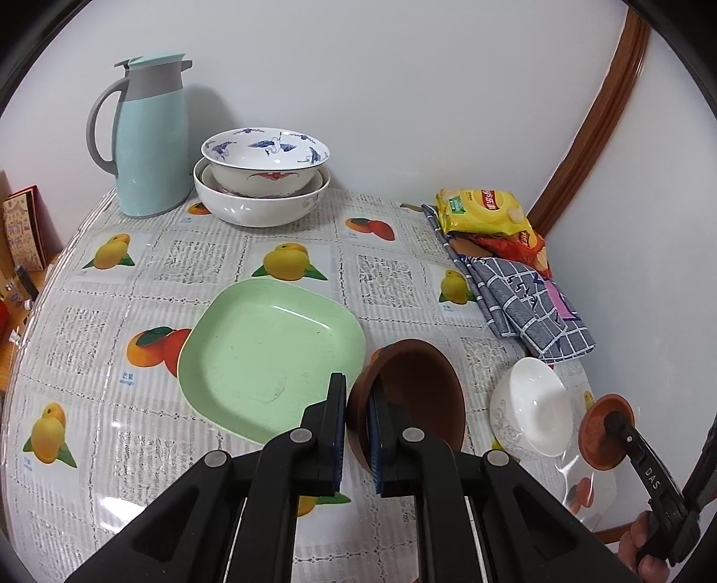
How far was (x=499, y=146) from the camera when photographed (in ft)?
1.498

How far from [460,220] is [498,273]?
0.389ft

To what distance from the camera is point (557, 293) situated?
17.03 inches

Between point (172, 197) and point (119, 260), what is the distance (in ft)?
0.428

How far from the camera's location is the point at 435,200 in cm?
50.6

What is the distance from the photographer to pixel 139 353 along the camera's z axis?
20.1cm

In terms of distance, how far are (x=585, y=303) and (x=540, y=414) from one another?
0.424 m

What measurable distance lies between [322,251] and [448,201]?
267 mm

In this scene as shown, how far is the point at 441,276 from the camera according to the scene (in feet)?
1.303

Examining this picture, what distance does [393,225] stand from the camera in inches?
17.90

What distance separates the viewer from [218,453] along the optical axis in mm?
66

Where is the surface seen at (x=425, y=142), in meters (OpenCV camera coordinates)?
(0.138, -0.325, 0.445)

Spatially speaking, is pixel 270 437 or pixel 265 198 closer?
pixel 270 437

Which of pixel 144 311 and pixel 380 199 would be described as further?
pixel 380 199

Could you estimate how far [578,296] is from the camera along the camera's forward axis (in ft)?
1.693

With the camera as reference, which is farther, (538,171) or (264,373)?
(538,171)

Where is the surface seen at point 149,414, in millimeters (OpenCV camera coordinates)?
(-175, 87, 175)
